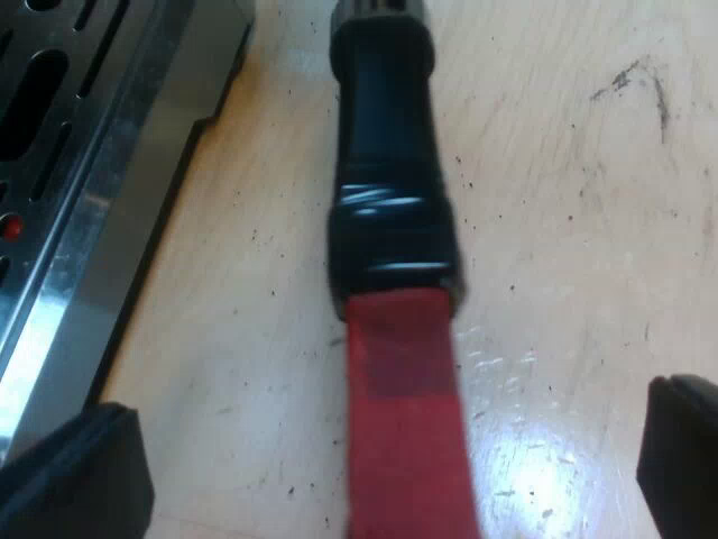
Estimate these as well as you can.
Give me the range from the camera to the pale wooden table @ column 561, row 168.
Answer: 30.7 centimeters
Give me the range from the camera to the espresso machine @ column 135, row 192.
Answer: 28.4 centimeters
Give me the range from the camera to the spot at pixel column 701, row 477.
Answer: 10.0 centimeters
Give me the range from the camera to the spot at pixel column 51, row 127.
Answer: 27.6 centimeters
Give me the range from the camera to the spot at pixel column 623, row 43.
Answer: 32.8 centimeters
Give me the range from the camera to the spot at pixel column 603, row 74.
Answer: 32.3 centimeters
